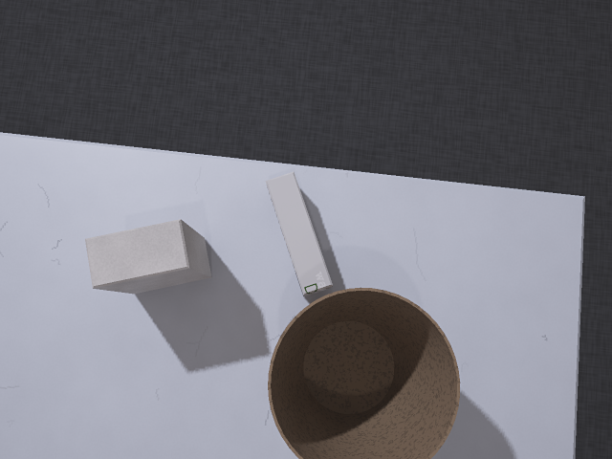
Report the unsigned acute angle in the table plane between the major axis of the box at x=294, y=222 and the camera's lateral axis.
approx. 71°
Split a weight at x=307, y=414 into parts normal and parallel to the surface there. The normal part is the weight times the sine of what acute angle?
approx. 12°
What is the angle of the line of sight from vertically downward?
approx. 9°
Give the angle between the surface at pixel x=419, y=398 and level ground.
approx. 79°
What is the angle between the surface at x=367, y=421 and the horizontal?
approx. 76°
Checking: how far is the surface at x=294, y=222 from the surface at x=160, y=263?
approx. 6.8 centimeters
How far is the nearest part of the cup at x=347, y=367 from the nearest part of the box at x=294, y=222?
approx. 1.1 centimeters
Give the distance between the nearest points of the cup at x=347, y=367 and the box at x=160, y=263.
approx. 4.7 centimeters
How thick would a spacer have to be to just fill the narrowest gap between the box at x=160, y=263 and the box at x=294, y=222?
approx. 3.9 centimeters
